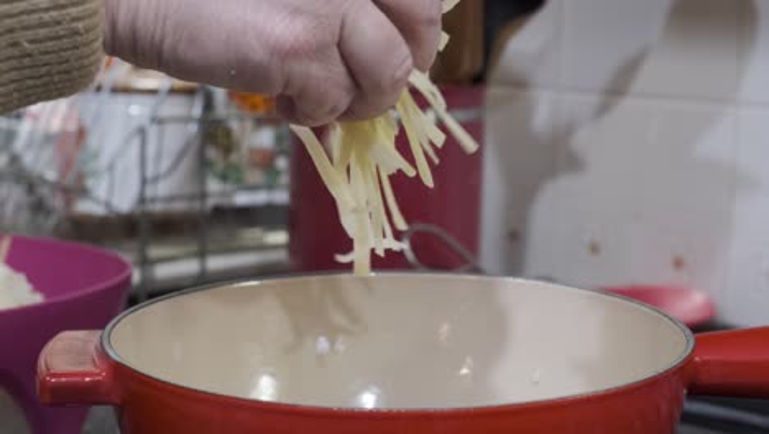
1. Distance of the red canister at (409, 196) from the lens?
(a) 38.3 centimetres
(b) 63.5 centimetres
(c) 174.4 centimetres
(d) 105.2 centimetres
d
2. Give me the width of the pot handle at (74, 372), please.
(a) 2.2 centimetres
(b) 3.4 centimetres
b
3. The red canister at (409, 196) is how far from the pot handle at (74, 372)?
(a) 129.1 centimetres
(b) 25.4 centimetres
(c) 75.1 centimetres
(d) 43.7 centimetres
d
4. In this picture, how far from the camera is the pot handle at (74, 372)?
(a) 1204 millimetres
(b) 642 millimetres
b
